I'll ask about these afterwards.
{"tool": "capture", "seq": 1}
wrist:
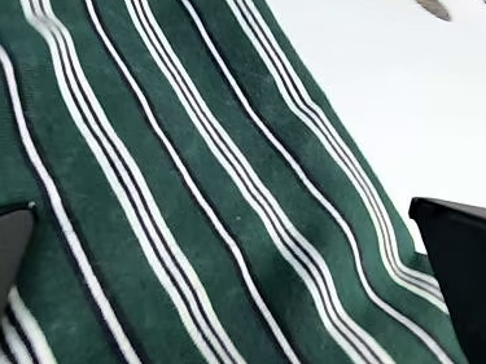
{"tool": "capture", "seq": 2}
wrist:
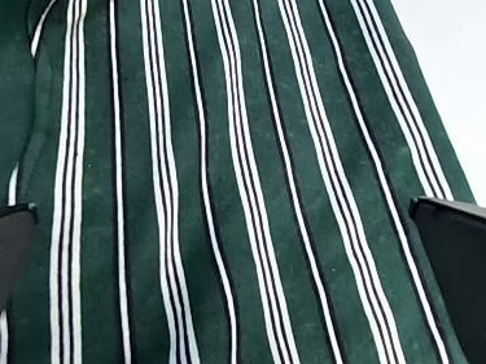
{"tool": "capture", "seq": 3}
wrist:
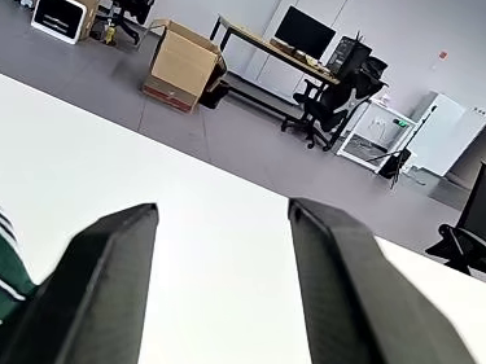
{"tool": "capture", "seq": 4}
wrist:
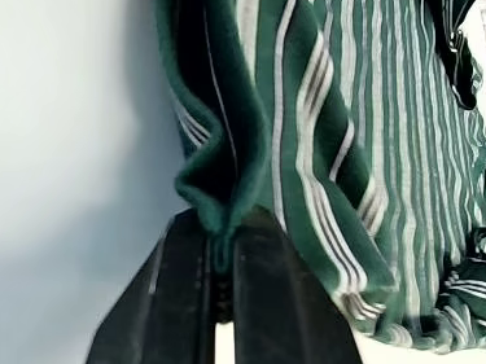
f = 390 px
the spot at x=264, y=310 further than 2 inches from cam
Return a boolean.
true

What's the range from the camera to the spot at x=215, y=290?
~2.9 inches

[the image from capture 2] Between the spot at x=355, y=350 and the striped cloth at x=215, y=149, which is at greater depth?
the striped cloth at x=215, y=149

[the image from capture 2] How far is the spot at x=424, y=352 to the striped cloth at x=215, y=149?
~5.1 inches

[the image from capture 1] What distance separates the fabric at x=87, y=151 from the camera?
~4.7 inches

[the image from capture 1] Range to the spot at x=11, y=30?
~4.9 inches

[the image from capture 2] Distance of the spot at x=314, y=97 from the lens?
~8.4 inches

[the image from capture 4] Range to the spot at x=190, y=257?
~2.8 inches

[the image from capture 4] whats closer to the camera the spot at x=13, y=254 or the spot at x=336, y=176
the spot at x=13, y=254

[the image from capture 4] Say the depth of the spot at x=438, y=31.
~15.1 inches

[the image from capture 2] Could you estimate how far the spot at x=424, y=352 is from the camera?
~6.7 inches

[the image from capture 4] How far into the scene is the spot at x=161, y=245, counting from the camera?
~3.0 inches

